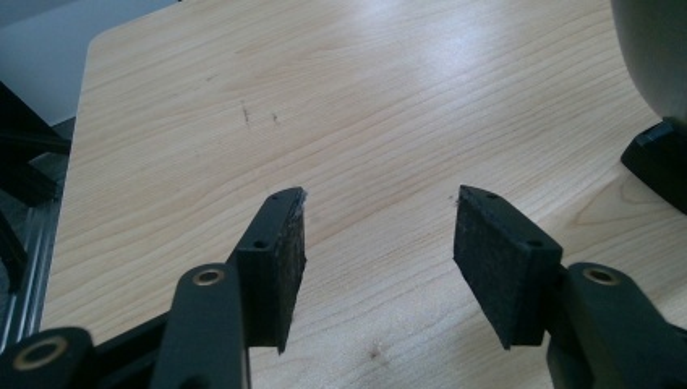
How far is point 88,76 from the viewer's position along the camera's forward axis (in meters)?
0.37

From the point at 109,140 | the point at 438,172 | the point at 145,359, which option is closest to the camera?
the point at 145,359

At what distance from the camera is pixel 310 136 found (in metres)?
0.25

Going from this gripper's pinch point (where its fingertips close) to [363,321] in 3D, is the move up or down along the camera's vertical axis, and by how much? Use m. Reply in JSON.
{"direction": "down", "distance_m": 0.052}

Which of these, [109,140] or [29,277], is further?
[29,277]

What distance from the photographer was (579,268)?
69 millimetres

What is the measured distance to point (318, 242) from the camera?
0.639 ft

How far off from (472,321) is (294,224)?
0.10 meters

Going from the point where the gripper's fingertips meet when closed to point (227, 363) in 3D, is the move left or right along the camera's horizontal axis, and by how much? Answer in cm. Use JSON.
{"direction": "left", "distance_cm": 2.6}

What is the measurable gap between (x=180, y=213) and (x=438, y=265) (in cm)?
16.4

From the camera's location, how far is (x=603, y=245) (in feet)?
0.53

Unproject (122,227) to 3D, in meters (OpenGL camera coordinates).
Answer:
(-0.147, -0.022, -0.232)

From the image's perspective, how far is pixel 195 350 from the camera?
2.07 inches

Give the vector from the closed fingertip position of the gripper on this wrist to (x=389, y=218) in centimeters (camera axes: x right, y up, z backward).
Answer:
(1.6, -0.6, -8.2)

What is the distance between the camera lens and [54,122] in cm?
130.4

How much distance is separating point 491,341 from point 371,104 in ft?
0.56

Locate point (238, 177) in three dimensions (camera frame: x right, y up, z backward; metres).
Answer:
(-0.071, 0.011, -0.237)

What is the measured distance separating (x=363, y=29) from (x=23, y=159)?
133.9 centimetres

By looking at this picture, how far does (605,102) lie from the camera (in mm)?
213

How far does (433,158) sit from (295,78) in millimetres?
143

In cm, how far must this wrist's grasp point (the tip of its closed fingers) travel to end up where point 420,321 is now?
7.3

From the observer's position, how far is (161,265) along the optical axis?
207 millimetres

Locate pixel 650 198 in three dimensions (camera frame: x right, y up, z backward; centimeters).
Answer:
(15.0, -0.2, -17.1)

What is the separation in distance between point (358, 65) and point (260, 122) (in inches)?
3.65

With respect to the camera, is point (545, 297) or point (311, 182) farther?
point (311, 182)

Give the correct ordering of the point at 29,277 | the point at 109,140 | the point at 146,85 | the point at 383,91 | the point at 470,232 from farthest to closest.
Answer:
the point at 29,277 > the point at 146,85 > the point at 109,140 > the point at 383,91 > the point at 470,232

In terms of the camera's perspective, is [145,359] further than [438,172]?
No
